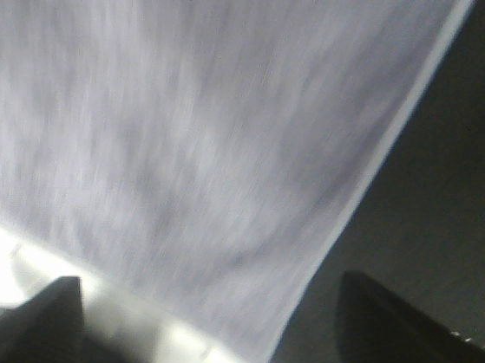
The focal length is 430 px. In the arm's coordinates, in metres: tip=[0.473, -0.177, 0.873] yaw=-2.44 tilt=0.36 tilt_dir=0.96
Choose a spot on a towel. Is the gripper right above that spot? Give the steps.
Towel: at (190, 130)
Going straight down, the gripper lands at: (285, 153)
Error right in the picture ≈ -0.054 m
Error up in the picture ≈ 0.006 m
Picture right, in the arm's axes = (cos(yaw), sin(yaw)) = (cos(-2.44), sin(-2.44)) = (-0.764, -0.645)
Picture up, in the arm's axes = (-sin(yaw), cos(yaw)) = (0.645, -0.764)
Move = error right * picture right + error up * picture up = -0.054 * (-0.764, -0.645) + 0.006 * (0.645, -0.764) = (0.045, 0.030) m
New position = tip + move = (0.473, -0.177) + (0.045, 0.030) = (0.518, -0.147) m
Length of the move = sqrt(0.045^2 + 0.030^2) = 0.054 m
Lined up (within 0.02 m)? 0.054 >= 0.02, so no
